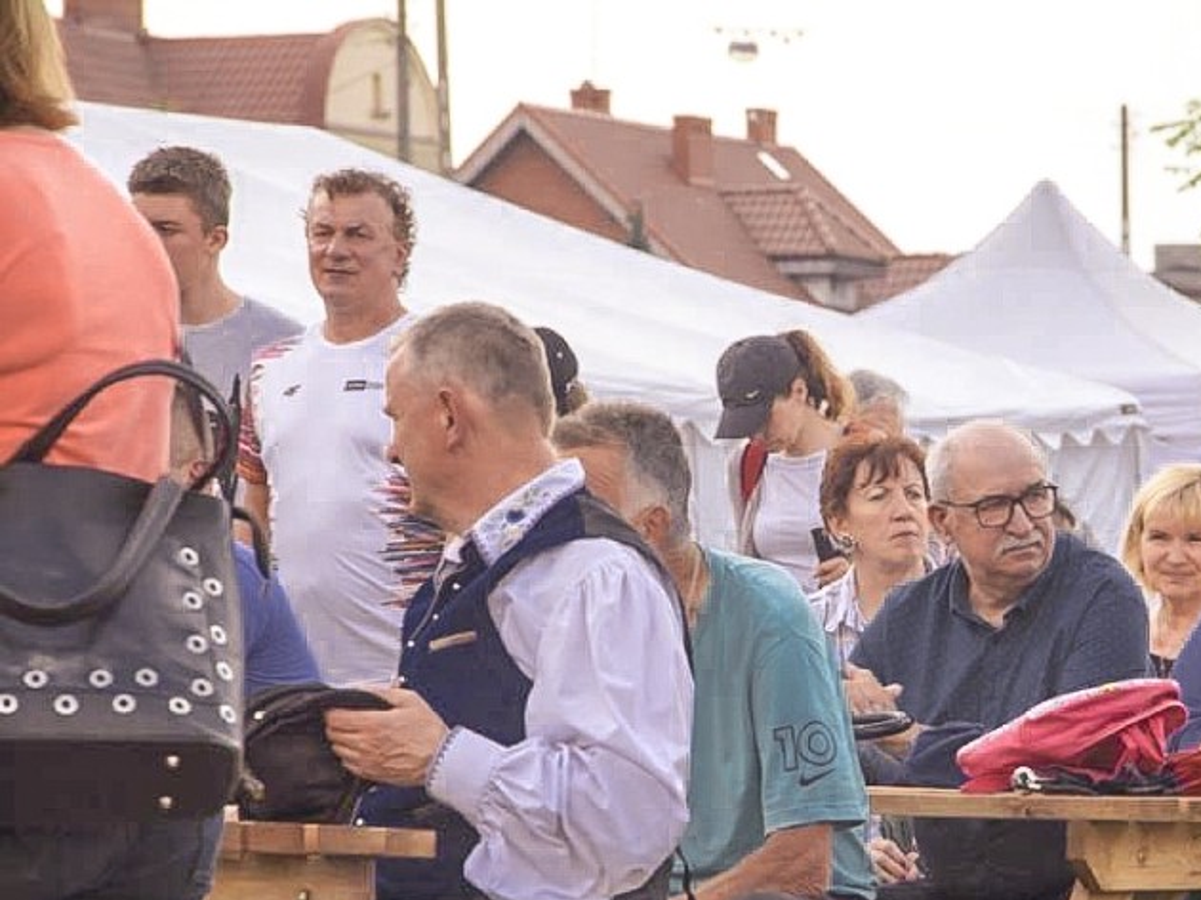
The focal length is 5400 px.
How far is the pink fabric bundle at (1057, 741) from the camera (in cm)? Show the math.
Opposite edges: (955, 763), (1186, 718)
Actual span: about 40.4 cm
Span in the image = sqrt((1186 - 955)^2 + (763 - 718)^2) = 235 px
Distance = focal length * actual span / span in the image = 5400 * 40.4 / 235 = 928.3 cm
